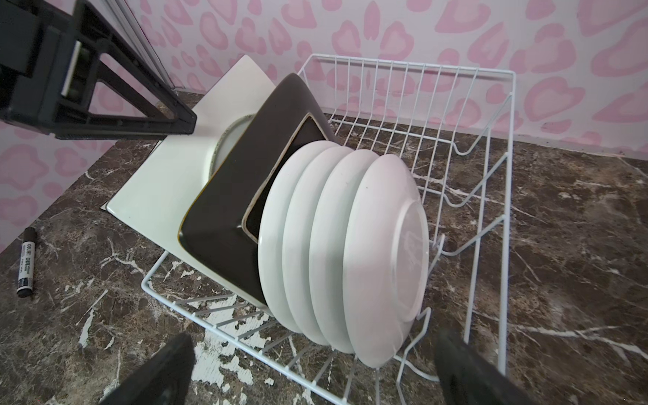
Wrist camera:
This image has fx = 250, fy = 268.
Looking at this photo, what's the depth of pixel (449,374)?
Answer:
about 0.083 m
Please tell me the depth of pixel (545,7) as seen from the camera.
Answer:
about 0.352 m
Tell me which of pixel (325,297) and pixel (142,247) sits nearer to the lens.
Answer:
pixel (325,297)
